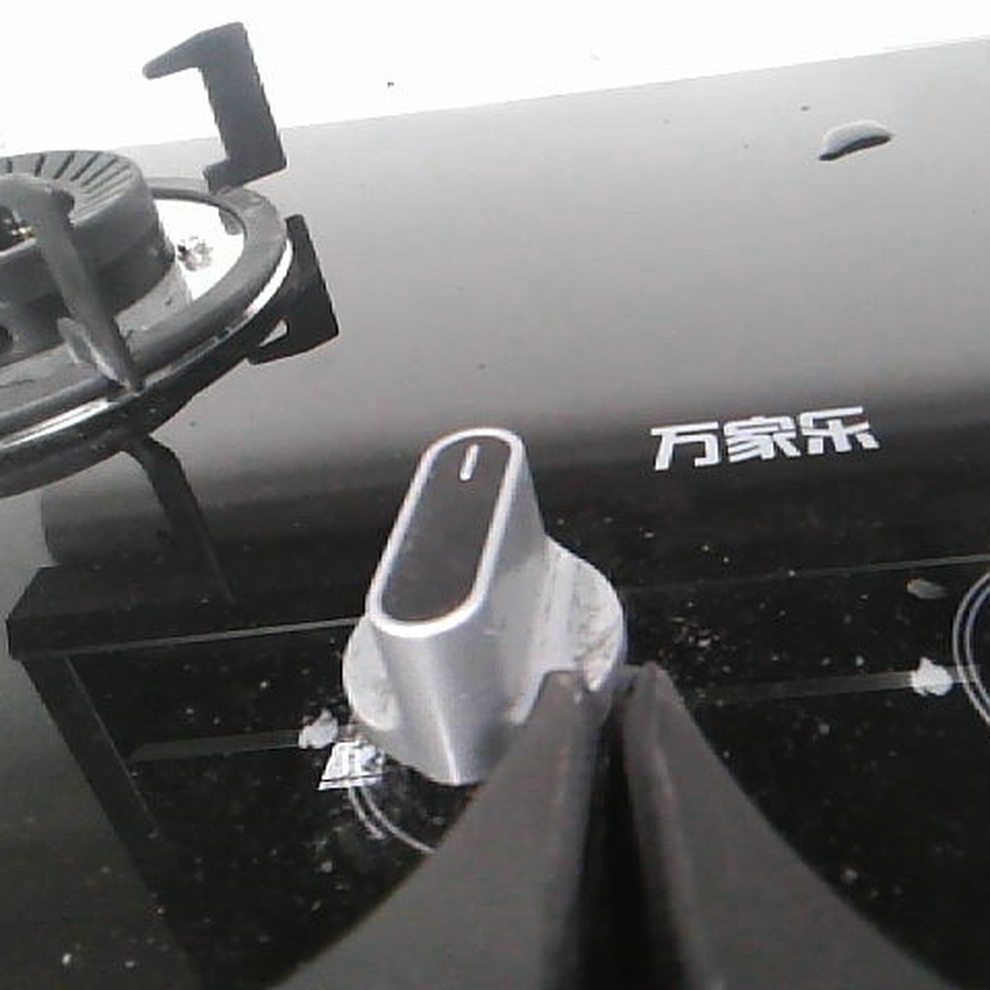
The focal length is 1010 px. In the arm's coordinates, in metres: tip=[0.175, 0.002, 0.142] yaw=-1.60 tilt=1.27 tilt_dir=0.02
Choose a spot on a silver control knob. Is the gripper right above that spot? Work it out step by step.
Silver control knob: pixel (473, 599)
Spot straight below the gripper: (633, 910)
Error right in the picture: about -0.017 m
Error up in the picture: about 0.020 m
Picture right, in the arm's axes = (cos(yaw), sin(yaw)) = (cos(-1.60), sin(-1.60)) = (-0.029, -1.000)
Picture up, in the arm's axes = (-sin(yaw), cos(yaw)) = (1.000, -0.029)
Move = error right * picture right + error up * picture up = -0.017 * (-0.029, -1.000) + 0.020 * (1.000, -0.029) = (0.020, 0.016) m
New position = tip + move = (0.175, 0.002) + (0.020, 0.016) = (0.195, 0.018) m
Length of the move = sqrt(0.020^2 + 0.016^2) = 0.026 m
Lined up (within 0.02 m)? 0.026 >= 0.02, so no
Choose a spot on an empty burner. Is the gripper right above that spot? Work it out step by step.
Empty burner: pixel (71, 271)
Spot straight below the gripper: (633, 910)
Error right in the picture: about -0.131 m
Error up in the picture: about 0.151 m
Picture right, in the arm's axes = (cos(yaw), sin(yaw)) = (cos(-1.60), sin(-1.60)) = (-0.029, -1.000)
Picture up, in the arm's axes = (-sin(yaw), cos(yaw)) = (1.000, -0.029)
Move = error right * picture right + error up * picture up = -0.131 * (-0.029, -1.000) + 0.151 * (1.000, -0.029) = (0.155, 0.127) m
New position = tip + move = (0.175, 0.002) + (0.155, 0.127) = (0.330, 0.129) m
Length of the move = sqrt(0.155^2 + 0.127^2) = 0.200 m
Lined up (within 0.02 m)? 0.200 >= 0.02, so no
